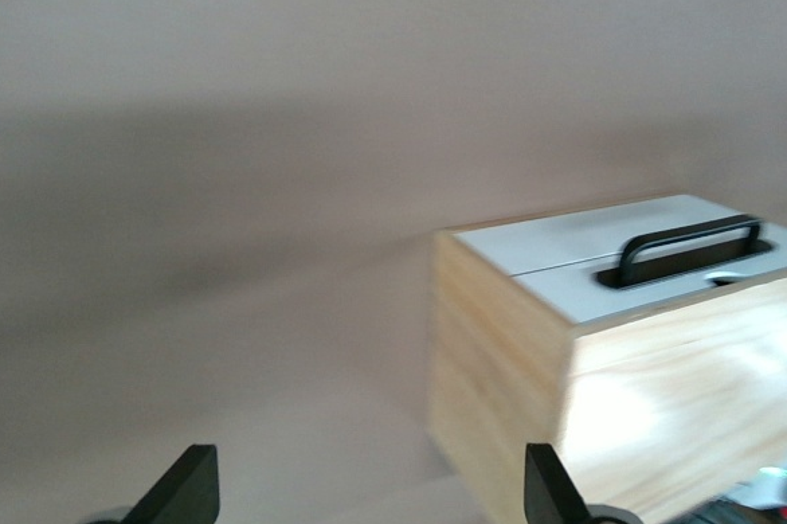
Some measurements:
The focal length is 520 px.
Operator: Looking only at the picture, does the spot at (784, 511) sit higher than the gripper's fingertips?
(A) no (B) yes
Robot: A
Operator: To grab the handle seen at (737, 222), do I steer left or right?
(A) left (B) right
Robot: B
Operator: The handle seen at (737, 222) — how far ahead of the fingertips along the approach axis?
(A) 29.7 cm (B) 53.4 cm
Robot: A
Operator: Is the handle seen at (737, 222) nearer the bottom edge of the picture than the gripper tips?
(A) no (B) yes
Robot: A
